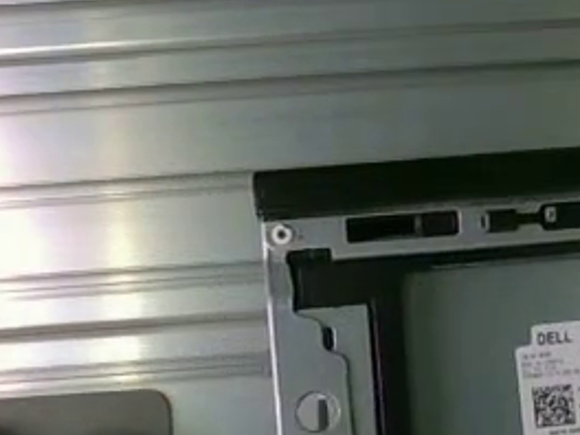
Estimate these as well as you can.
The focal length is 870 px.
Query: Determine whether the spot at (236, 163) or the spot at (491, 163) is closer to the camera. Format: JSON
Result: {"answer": "spot at (491, 163)"}
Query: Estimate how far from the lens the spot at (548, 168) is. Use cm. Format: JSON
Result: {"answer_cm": 20.7}
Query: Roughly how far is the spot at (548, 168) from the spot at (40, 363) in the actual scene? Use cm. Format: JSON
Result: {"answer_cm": 24.5}
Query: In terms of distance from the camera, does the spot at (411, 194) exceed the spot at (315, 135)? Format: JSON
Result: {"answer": false}
